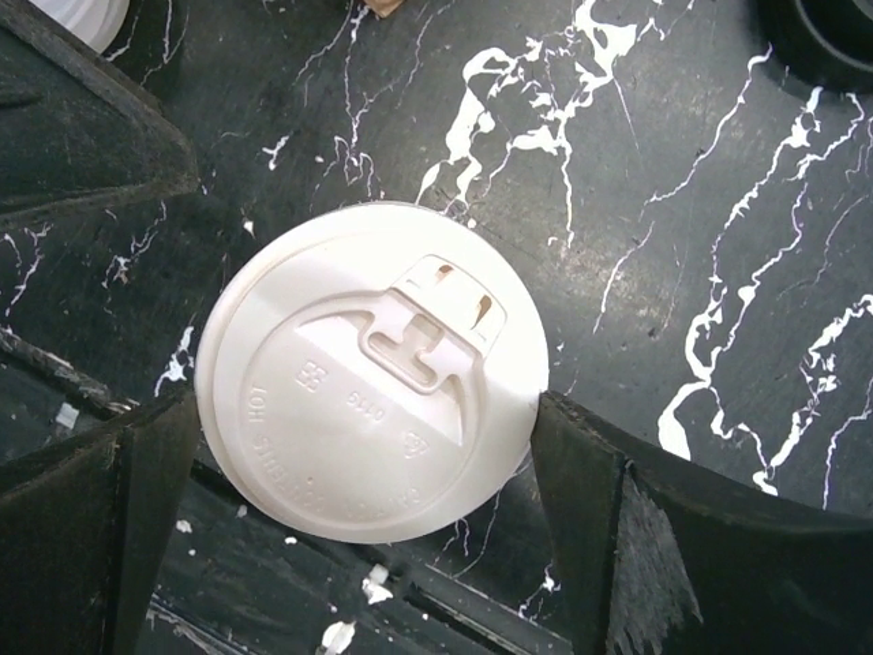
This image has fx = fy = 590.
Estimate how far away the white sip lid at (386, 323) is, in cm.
14.8
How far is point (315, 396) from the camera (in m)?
0.14
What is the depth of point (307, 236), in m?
0.14
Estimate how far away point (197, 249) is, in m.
0.27
